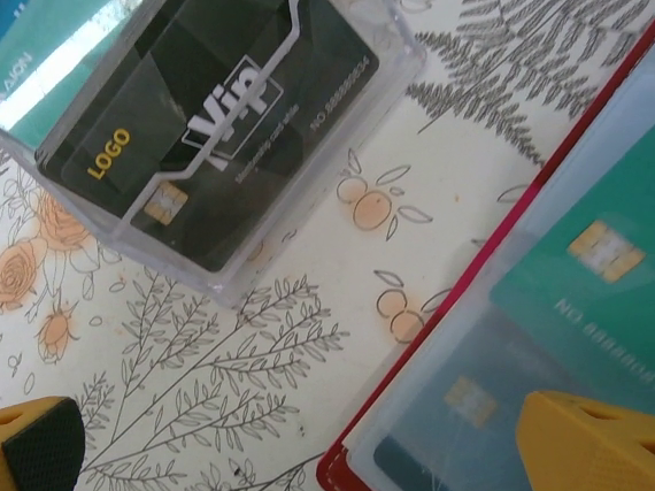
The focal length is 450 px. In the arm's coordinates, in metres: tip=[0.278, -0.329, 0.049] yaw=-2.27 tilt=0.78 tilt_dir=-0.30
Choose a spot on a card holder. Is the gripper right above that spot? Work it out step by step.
Card holder: at (346, 488)
Spot straight below the gripper: (351, 403)
Gap right in the picture ~ -0.003 m
Gap up in the picture ~ -0.023 m
Picture right, in the arm's axes = (cos(yaw), sin(yaw)) = (cos(-2.27), sin(-2.27)) = (-0.644, -0.765)
Picture up, in the arm's axes = (-sin(yaw), cos(yaw)) = (0.765, -0.644)
Move = gap right * picture right + gap up * picture up = -0.003 * (-0.644, -0.765) + (-0.023) * (0.765, -0.644) = (-0.016, 0.017) m
Goal = tip + move = (0.278, -0.329) + (-0.016, 0.017) = (0.262, -0.312) m
Length of the move = sqrt((-0.016)**2 + 0.017**2) = 0.023 m
Lined up (within 0.02 m)? 0.023 >= 0.02, so no
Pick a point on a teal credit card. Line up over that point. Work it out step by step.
Teal credit card: at (605, 283)
Spot straight below the gripper: (351, 403)
Gap right in the picture ~ 0.063 m
Gap up in the picture ~ 0.027 m
Picture right, in the arm's axes = (cos(yaw), sin(yaw)) = (cos(-2.27), sin(-2.27)) = (-0.644, -0.765)
Picture up, in the arm's axes = (-sin(yaw), cos(yaw)) = (0.765, -0.644)
Move = gap right * picture right + gap up * picture up = 0.063 * (-0.644, -0.765) + 0.027 * (0.765, -0.644) = (-0.020, -0.066) m
Goal = tip + move = (0.278, -0.329) + (-0.020, -0.066) = (0.258, -0.395) m
Length of the move = sqrt((-0.020)**2 + (-0.066)**2) = 0.069 m
Lined up to begin with (within 0.02 m)? 0.069 >= 0.02, so no
